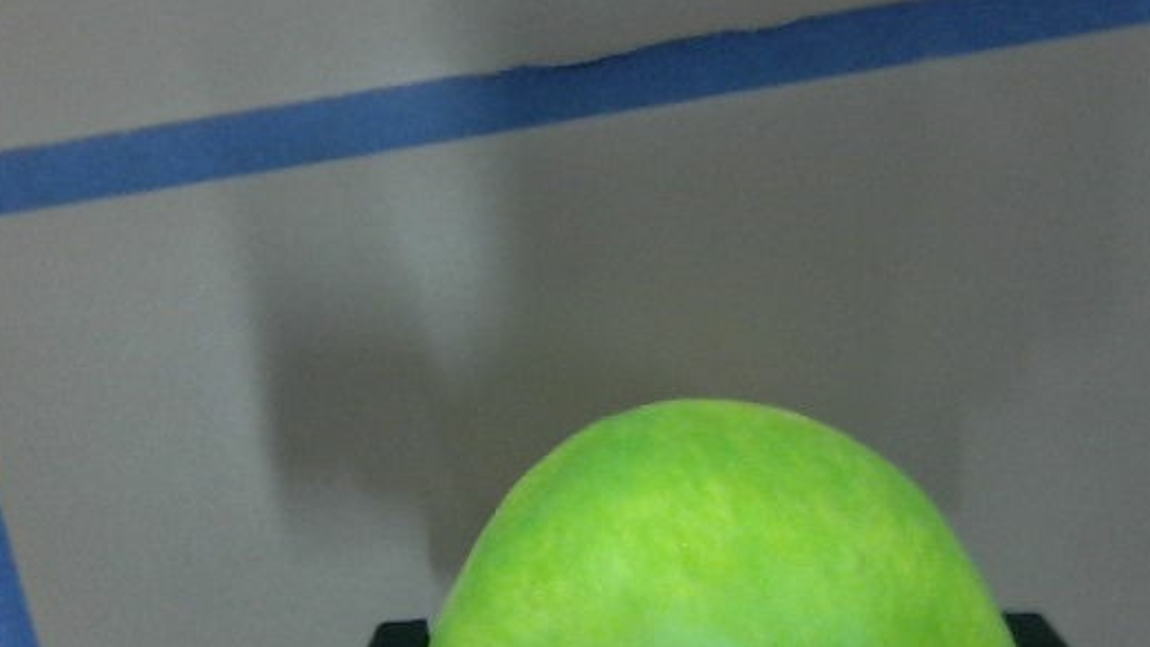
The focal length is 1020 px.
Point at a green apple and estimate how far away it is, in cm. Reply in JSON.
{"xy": [714, 608], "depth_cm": 11.6}
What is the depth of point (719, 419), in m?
0.141
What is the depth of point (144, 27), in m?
0.163
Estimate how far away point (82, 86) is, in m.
0.164
